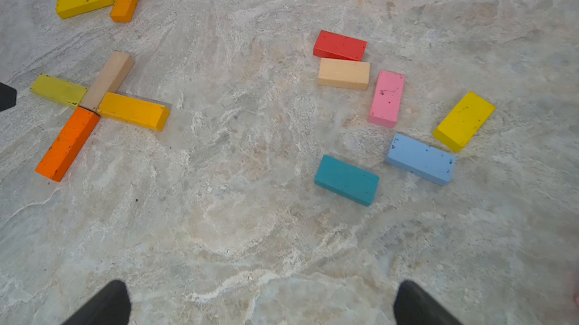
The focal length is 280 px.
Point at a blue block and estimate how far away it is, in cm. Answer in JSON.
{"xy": [340, 177], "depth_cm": 29.8}
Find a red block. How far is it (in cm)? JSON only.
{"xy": [334, 45], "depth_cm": 36.5}
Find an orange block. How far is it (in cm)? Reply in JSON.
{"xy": [63, 151], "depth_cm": 34.9}
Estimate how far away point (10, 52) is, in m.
0.453
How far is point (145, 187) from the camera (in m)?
0.333
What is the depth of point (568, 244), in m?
0.261
